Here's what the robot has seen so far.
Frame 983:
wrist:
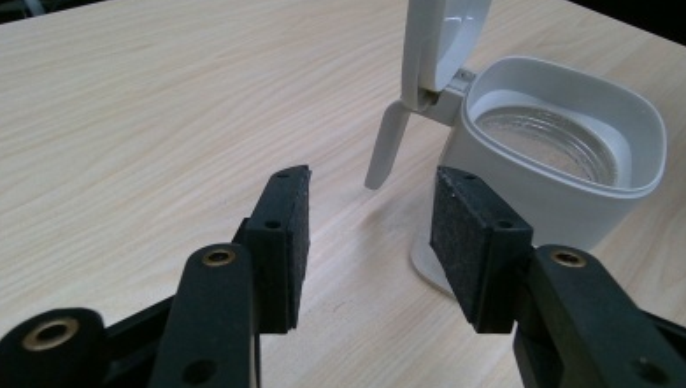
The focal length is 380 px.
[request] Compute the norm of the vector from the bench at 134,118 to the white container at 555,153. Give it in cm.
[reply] 28.4 cm.
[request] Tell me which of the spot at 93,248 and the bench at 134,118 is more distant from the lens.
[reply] The bench at 134,118.
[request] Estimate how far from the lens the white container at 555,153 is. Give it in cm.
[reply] 19.2 cm.
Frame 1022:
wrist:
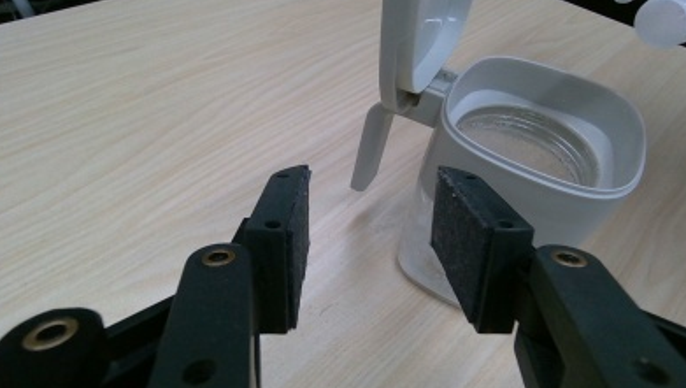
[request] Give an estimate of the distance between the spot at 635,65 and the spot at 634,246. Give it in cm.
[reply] 24.8 cm.
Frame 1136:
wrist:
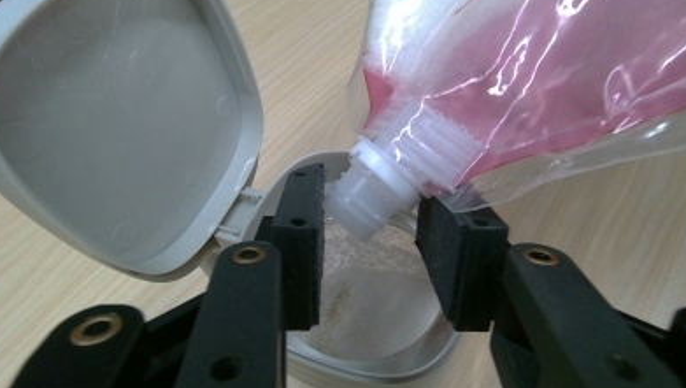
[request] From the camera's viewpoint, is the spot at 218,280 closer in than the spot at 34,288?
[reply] Yes.
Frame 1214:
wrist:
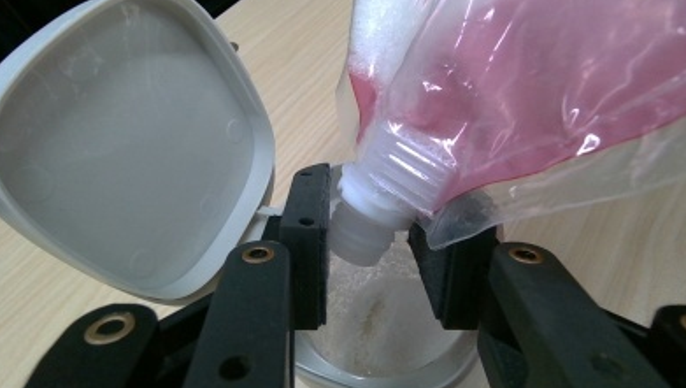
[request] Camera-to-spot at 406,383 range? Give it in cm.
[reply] 8.0 cm.
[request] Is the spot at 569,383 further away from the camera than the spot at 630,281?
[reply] No.
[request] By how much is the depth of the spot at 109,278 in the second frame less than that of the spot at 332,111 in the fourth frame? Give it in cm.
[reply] 12.6 cm.
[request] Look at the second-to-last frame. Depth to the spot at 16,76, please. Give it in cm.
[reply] 7.0 cm.
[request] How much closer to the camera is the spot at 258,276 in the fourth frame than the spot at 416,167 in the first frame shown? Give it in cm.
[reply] 20.2 cm.
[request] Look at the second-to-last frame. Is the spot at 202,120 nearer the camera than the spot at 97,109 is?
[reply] No.
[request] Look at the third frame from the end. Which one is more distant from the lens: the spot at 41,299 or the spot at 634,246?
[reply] The spot at 634,246.
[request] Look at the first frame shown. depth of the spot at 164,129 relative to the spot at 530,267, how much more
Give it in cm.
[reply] 20.5 cm.
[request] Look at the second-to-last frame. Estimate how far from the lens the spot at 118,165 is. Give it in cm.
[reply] 9.9 cm.
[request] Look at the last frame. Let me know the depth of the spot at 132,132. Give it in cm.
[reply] 10.3 cm.
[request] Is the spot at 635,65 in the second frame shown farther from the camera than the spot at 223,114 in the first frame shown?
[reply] Yes.
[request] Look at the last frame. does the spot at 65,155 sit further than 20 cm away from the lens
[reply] No.
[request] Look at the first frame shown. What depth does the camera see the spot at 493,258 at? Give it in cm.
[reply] 8.0 cm.
